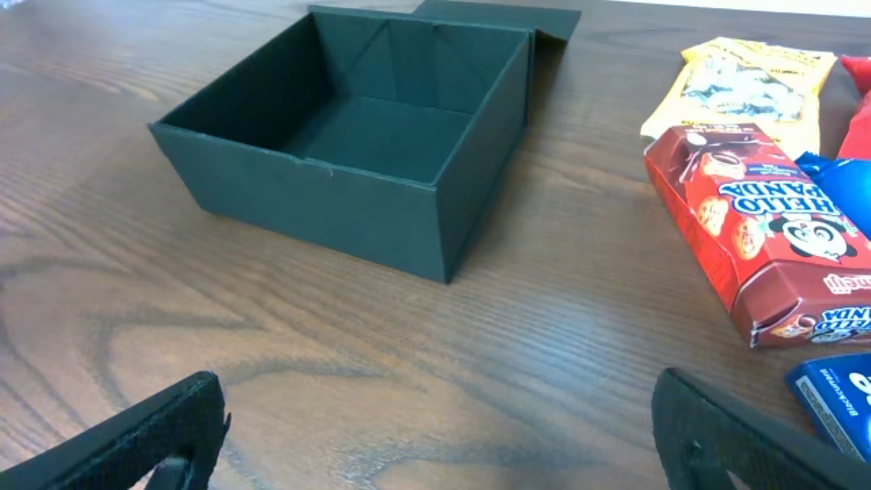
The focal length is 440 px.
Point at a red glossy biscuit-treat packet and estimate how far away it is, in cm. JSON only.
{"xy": [781, 251], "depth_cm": 20.8}
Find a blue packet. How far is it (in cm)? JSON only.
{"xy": [830, 381], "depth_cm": 18.9}
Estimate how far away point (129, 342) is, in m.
0.265
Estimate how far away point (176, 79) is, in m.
0.489
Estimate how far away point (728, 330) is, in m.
0.236
